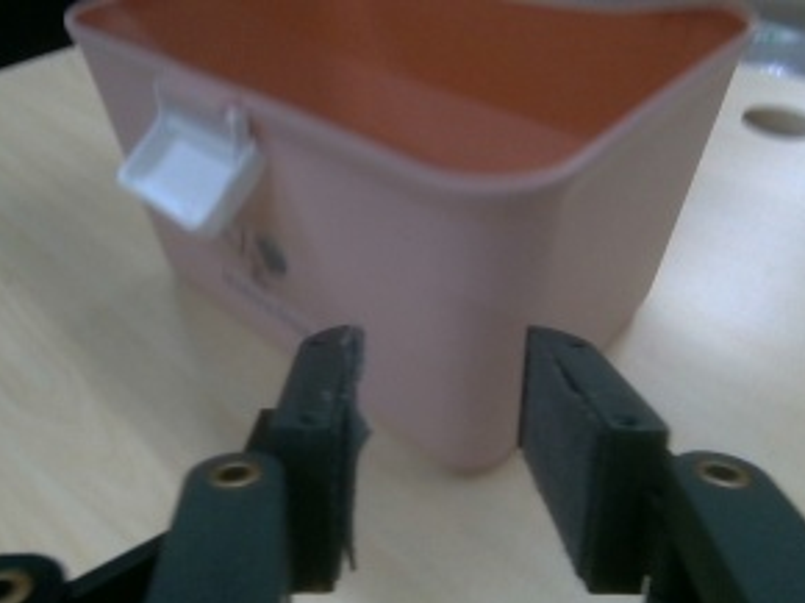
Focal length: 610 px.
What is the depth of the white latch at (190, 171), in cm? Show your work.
Actual size ≈ 3.7 cm
Edges: (166, 218), (223, 109)
Apparent size = sqrt((223 - 166)^2 + (218 - 109)^2) = 123 px
Distance from the camera = focal length * actual size / apparent size = 610 * 3.7 / 123 = 18.3 cm
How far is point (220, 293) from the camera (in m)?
0.286
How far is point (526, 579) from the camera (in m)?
0.199
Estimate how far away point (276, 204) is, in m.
0.197
